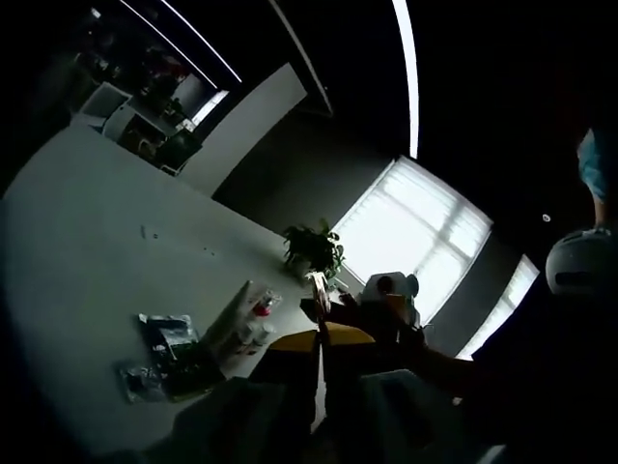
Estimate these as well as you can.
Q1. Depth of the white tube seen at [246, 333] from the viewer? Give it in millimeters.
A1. About 292 mm

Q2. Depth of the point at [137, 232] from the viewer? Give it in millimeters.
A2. About 374 mm

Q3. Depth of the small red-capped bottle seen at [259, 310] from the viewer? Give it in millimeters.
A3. About 343 mm

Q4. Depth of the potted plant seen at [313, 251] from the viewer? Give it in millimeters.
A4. About 1126 mm

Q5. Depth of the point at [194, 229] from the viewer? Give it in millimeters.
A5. About 657 mm

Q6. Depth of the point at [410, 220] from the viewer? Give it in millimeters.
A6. About 2444 mm

